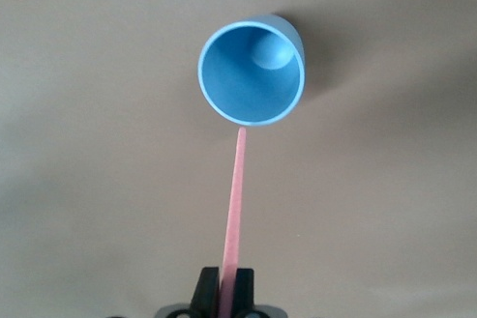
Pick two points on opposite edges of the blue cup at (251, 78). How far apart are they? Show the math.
True size ~ 8.0 cm
Opposite edges: (251, 17), (251, 125)
Size in pixels = 125 - 17 = 108 px
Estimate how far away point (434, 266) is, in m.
0.456
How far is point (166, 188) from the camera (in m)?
0.474
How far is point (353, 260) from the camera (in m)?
0.475
